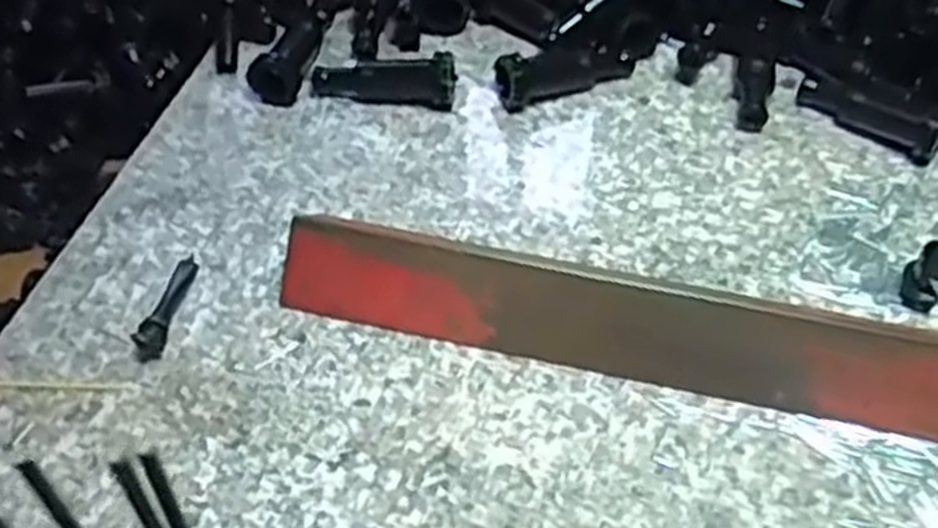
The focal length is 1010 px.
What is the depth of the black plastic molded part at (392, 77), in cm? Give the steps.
Opposite edges: (313, 69), (456, 83)
Real size: about 6.6 cm
Size in pixels = sqrt((456 - 313)^2 + (83 - 69)^2) = 144 px
Depth = focal length * real size / size in pixels = 1010 * 6.6 / 144 = 46.3 cm
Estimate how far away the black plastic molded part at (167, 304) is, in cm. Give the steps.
Opposite edges: (192, 254), (144, 362)
Real size: about 4.5 cm
Size in pixels = sqrt((192 - 144)^2 + (362 - 254)^2) = 118 px
Depth = focal length * real size / size in pixels = 1010 * 4.5 / 118 = 38.5 cm
